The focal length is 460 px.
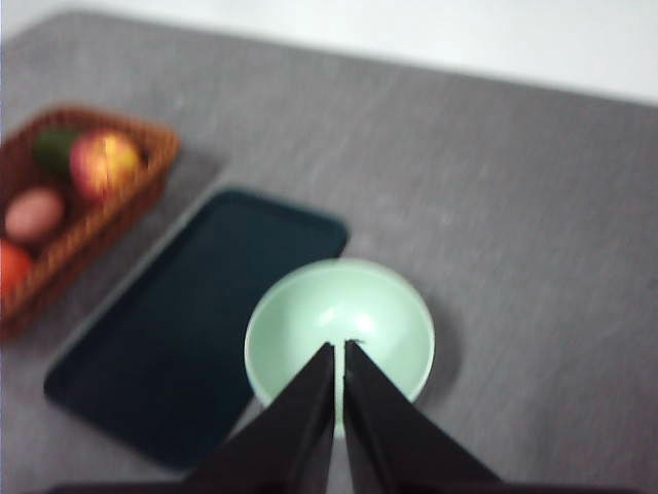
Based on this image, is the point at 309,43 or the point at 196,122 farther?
the point at 309,43

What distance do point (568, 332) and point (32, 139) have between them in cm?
57.7

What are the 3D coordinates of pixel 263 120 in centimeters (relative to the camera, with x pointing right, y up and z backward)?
(-9.5, 16.0, -59.7)

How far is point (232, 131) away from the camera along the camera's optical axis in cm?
58.9

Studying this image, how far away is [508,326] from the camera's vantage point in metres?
0.395

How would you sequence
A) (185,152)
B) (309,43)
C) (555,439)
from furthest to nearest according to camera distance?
(309,43), (185,152), (555,439)

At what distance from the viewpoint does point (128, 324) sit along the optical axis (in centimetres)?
41.4

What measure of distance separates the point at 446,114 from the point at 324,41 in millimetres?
244

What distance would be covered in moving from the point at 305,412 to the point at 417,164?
1.535ft

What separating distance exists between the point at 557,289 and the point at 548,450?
0.142m

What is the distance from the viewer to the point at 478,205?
483mm

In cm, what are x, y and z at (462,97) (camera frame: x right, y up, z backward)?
(16.1, 19.2, -60.5)

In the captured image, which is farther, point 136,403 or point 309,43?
point 309,43

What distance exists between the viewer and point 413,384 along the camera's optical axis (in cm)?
32.3

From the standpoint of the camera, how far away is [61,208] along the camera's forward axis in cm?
47.3

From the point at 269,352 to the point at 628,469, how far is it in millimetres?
267

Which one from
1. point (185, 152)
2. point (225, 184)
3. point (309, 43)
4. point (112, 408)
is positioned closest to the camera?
point (112, 408)

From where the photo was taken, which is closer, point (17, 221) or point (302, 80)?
point (17, 221)

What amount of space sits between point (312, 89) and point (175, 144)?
23.5 centimetres

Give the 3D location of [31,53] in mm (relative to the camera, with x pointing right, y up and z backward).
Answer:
(-503, 316, -763)

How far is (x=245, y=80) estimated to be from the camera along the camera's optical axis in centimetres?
66.1

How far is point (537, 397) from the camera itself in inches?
14.01

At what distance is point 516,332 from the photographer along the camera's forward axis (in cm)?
39.1
